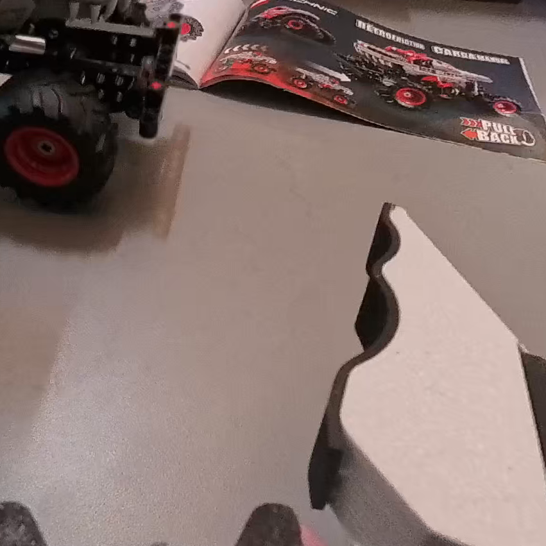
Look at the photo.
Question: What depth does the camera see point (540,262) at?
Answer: ~25.3 cm.

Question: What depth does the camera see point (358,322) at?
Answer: ~11.8 cm.

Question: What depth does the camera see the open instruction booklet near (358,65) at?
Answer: ~33.7 cm.

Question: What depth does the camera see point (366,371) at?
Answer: ~8.6 cm.

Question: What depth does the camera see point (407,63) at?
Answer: ~35.9 cm.

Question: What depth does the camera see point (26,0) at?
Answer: ~16.2 cm.

